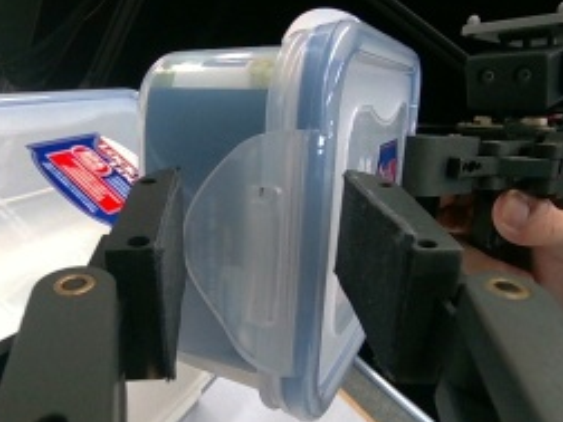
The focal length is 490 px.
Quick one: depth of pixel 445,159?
19.6 centimetres
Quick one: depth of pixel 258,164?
12.9 centimetres
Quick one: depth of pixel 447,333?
8.1 centimetres
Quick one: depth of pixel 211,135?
14.1 centimetres
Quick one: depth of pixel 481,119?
27.8 centimetres
